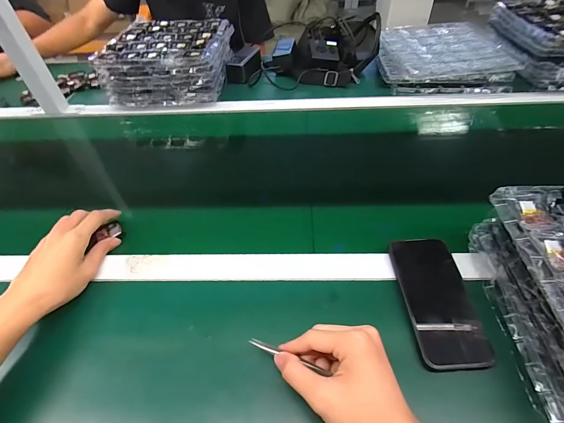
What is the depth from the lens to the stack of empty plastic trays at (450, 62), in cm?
80.9
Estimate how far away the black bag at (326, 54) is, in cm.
83.4
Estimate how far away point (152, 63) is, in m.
0.73
